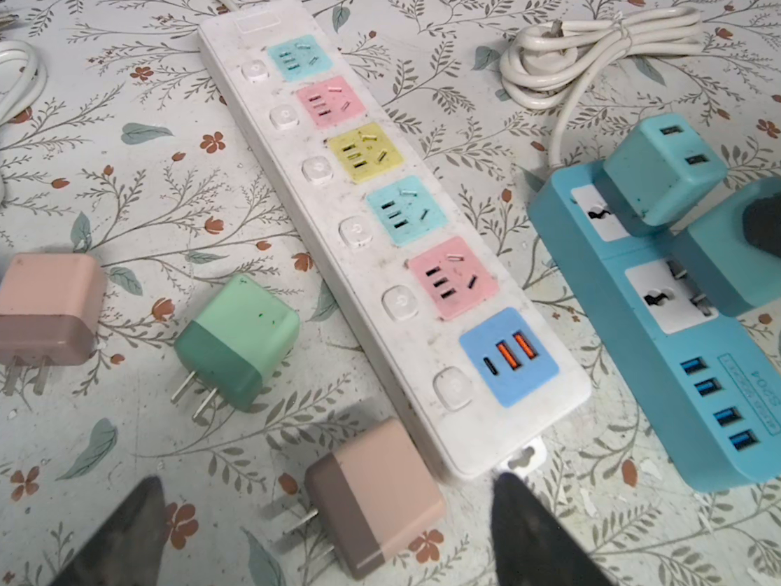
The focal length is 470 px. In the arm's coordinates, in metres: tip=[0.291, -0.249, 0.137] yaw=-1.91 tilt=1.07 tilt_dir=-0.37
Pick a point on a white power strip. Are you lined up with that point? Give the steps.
White power strip: at (483, 377)
Spot straight below the gripper: (306, 546)
Offset right in the image ≈ 0.076 m
Offset up in the image ≈ 0.057 m
Image right, in the arm's axes = (cos(yaw), sin(yaw)) = (cos(-1.91), sin(-1.91)) = (-0.333, -0.943)
Image up, in the arm's axes = (-sin(yaw), cos(yaw)) = (0.943, -0.333)
Move = offset right · image right + offset up · image up = 0.076 · (-0.333, -0.943) + 0.057 · (0.943, -0.333) = (0.028, -0.091) m
Goal = tip + move = (0.291, -0.249) + (0.028, -0.091) = (0.319, -0.340) m
Length of the move = √(0.028² + (-0.091)²) = 0.095 m
Lined up (within 0.02 m)? 0.095 ≥ 0.02, so no
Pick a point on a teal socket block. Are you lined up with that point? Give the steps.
Teal socket block: at (236, 342)
Spot straight below the gripper: (306, 546)
Offset right in the image ≈ -0.034 m
Offset up in the image ≈ 0.072 m
Image right, in the arm's axes = (cos(yaw), sin(yaw)) = (cos(-1.91), sin(-1.91)) = (-0.333, -0.943)
Image up, in the arm's axes = (-sin(yaw), cos(yaw)) = (0.943, -0.333)
Move = offset right · image right + offset up · image up = -0.034 · (-0.333, -0.943) + 0.072 · (0.943, -0.333) = (0.079, 0.008) m
Goal = tip + move = (0.291, -0.249) + (0.079, 0.008) = (0.370, -0.241) m
Length of the move = √(0.079² + 0.008²) = 0.079 m
Lined up (within 0.02 m)? 0.079 ≥ 0.02, so no
